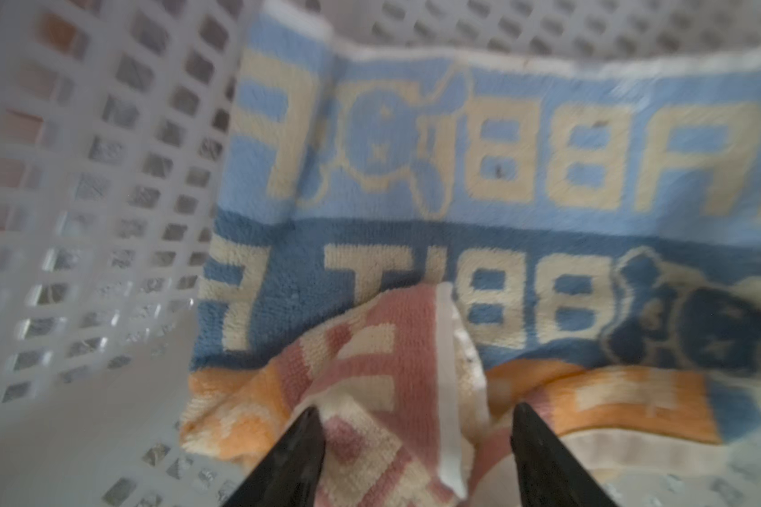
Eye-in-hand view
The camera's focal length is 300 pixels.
Calculate the end-effector-frame translation, excluding approach, that aligns the gripper with the blue-cream cartoon towel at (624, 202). [inches] 3.6 inches right, 1.8 inches up
vertical offset of the white basket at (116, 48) from the tool axis in the tool frame, in inches? 3.8 inches up
Give me the side offset to the white basket, measured from the fingertips. [inches] 2.9 inches left
What's the approach distance from the fingertips to the white basket, in inches? 1.1 inches
Along the approach axis only, how far from the fingertips to the blue-cream cartoon towel, in inches? 2.5 inches
